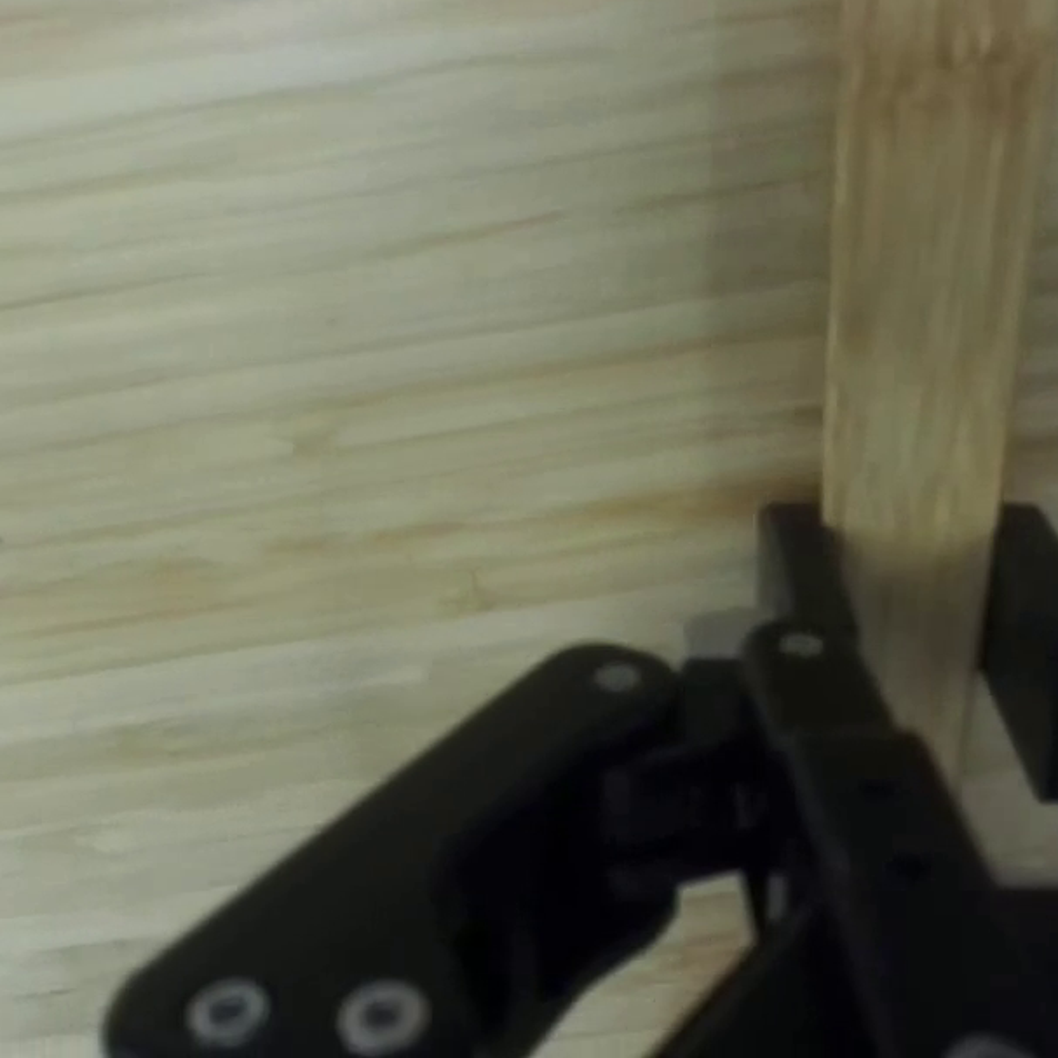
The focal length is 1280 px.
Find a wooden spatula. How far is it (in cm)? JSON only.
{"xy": [938, 237], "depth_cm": 14.2}
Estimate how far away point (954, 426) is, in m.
0.151
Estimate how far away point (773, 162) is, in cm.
15.8
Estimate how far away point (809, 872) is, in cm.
9.5
